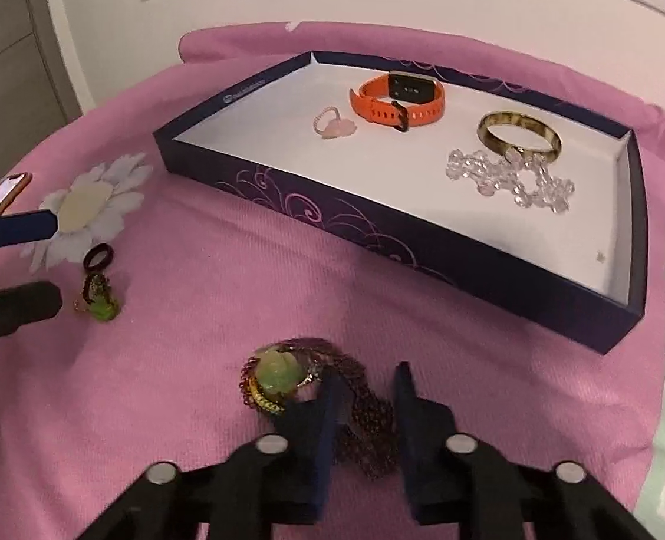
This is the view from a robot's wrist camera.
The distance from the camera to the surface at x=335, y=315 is 14.7 cm.
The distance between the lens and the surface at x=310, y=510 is 6.1 cm.
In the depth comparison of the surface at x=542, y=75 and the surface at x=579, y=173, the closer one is the surface at x=579, y=173.
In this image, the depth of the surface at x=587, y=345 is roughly 12.0 cm.
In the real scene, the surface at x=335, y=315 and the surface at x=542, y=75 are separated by 29.2 cm, point to point.
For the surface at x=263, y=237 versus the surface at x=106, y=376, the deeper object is the surface at x=263, y=237.
